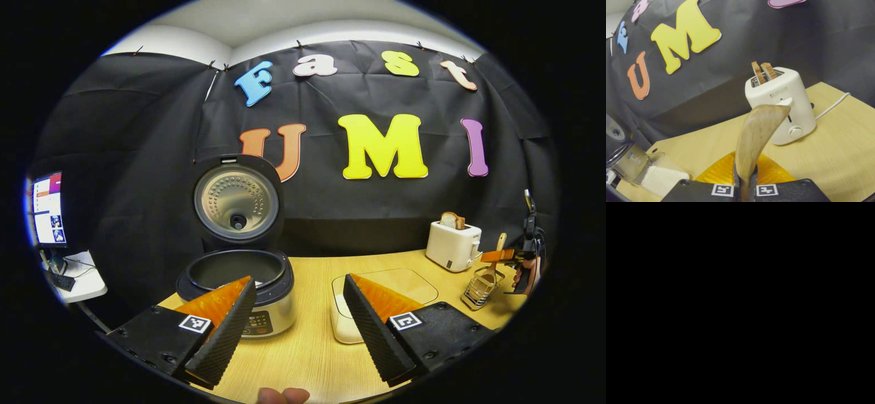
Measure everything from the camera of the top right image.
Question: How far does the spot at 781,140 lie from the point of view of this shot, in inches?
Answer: Somewhere near 10.9 in.

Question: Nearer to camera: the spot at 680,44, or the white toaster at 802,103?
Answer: The white toaster at 802,103, by the look of it.

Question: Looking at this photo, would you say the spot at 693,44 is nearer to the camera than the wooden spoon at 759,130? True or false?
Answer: False

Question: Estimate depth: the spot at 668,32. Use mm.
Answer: That's 468 mm.

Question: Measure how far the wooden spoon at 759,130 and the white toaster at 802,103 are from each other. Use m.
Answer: My estimate is 0.218 m.

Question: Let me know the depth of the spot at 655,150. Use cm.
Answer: Estimated at 65.8 cm.

